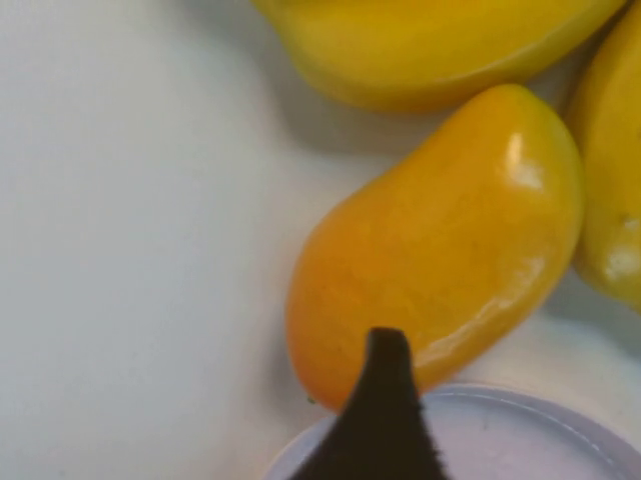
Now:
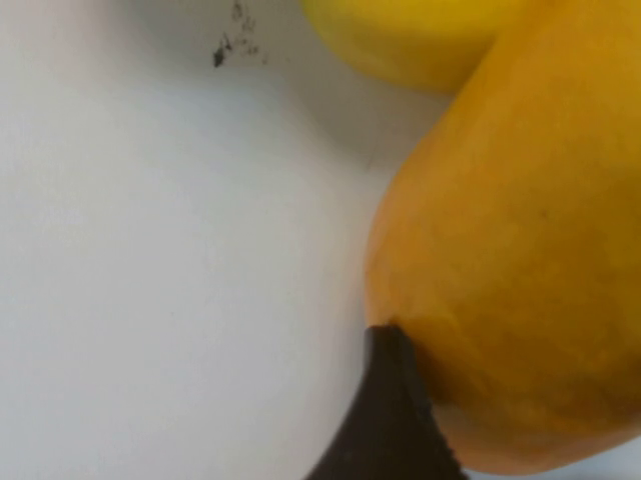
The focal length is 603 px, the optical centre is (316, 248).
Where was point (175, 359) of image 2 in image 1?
[151, 176]
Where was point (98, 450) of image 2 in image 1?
[82, 241]
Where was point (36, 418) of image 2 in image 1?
[35, 212]
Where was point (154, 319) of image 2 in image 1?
[138, 143]
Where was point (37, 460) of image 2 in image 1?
[31, 246]
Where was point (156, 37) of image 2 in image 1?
out of view
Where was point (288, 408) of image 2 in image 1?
[232, 220]
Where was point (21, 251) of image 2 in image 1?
[39, 78]
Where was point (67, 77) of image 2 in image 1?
out of view
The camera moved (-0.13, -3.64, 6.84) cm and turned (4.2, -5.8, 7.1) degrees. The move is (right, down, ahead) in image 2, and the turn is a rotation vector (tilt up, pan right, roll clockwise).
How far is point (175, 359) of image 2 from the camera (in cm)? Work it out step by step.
Same point in image 1: (151, 176)
Lens distortion: small
Without the rotation = (151, 176) rotated by (-4.2, 5.8, -7.1) degrees = (211, 238)
Disparity in y = 238 - 359 = -121 px
Pixels from centre = 238 - 248 = -10 px
Depth = (focal length * move down - pixels from centre * move ahead) / disparity = (603 * (-3.64) - (-10) * 6.84) / (-121) = (-2194.92 - (-68.4)) / (-121) = -2126.52 / (-121) = 17.6 cm
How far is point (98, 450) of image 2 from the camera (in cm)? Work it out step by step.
Same point in image 1: (82, 241)
Lens distortion: small
Without the rotation = (82, 241) rotated by (-4.2, 5.8, -7.1) degrees = (153, 309)
Disparity in y = 309 - 450 = -141 px
Pixels from centre = 309 - 248 = 61 px
Depth = (focal length * move down - pixels from centre * move ahead) / disparity = (603 * (-3.64) - 61 * 6.84) / (-141) = (-2194.92 - 417.24) / (-141) = -2612.16 / (-141) = 18.5 cm
